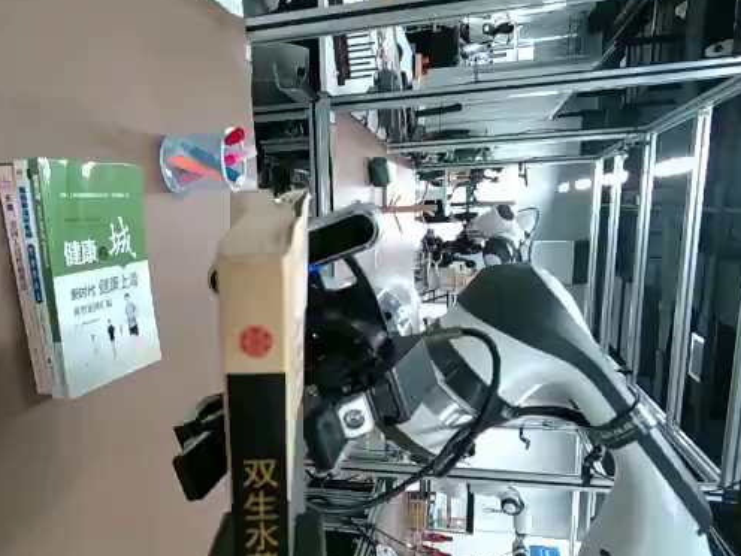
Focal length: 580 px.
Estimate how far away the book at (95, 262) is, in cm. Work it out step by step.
Real size ≈ 23.7 cm
Edge pixels: (83, 161), (110, 382)
Size in pixels = sqrt((110 - 83)^2 + (382 - 161)^2) = 223 px
Distance = focal length * real size / size in pixels = 580 * 23.7 / 223 = 61.6 cm
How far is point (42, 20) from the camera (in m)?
0.59
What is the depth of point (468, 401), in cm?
37.4
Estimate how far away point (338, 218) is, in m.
0.39
